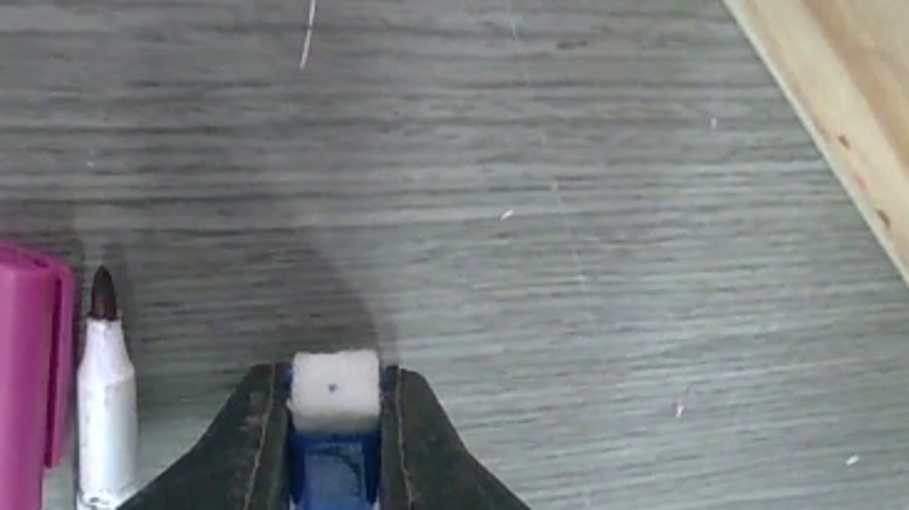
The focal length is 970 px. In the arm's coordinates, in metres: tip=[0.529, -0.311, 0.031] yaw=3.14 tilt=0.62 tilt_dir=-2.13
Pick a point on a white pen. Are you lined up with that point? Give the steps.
White pen: at (105, 375)
Where the gripper would land if lowered vertically: (315, 376)
Error right in the image ≈ -0.033 m
Error up in the image ≈ 0.009 m
Image right, in the arm's axes = (cos(yaw), sin(yaw)) = (cos(3.14), sin(3.14)) = (-1.000, 0.002)
Image up, in the arm's axes = (-sin(yaw), cos(yaw)) = (-0.002, -1.000)
Move = error right × image right + error up × image up = -0.033 × (-1.000, 0.002) + 0.009 × (-0.002, -1.000) = (0.033, -0.009) m
New position = tip + move = (0.529, -0.311) + (0.033, -0.009) = (0.562, -0.320) m
Distance to move = √(0.033² + (-0.009)²) = 0.034 m
Lined up (within 0.02 m)? 0.034 ≥ 0.02, so no
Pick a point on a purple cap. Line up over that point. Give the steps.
Purple cap: at (18, 293)
Where the gripper would land if lowered vertically: (315, 376)
Error right in the image ≈ -0.043 m
Error up in the image ≈ 0.024 m
Image right, in the arm's axes = (cos(yaw), sin(yaw)) = (cos(3.14), sin(3.14)) = (-1.000, 0.002)
Image up, in the arm's axes = (-sin(yaw), cos(yaw)) = (-0.002, -1.000)
Move = error right × image right + error up × image up = -0.043 × (-1.000, 0.002) + 0.024 × (-0.002, -1.000) = (0.043, -0.024) m
New position = tip + move = (0.529, -0.311) + (0.043, -0.024) = (0.572, -0.335) m
Distance to move = √(0.043² + (-0.024)²) = 0.049 m
Lined up already (within 0.02 m)? 0.049 ≥ 0.02, so no
